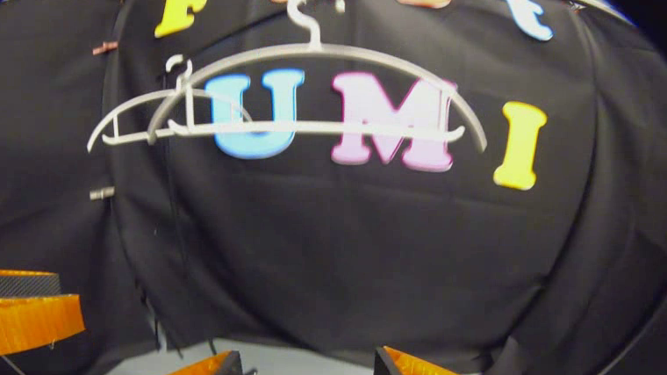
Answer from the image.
shallower of the spot at (324,149) and the spot at (175,258)	spot at (324,149)
nearer item, the spot at (339,291) vs the spot at (354,62)	spot at (354,62)
the spot at (442,289) depth from viewpoint (m)	0.789
the spot at (252,126) to the spot at (175,258) dist (m)	0.642
the spot at (515,328) depth value (m)	0.783
Distance (the spot at (339,291), the spot at (442,289)) (m)	0.337
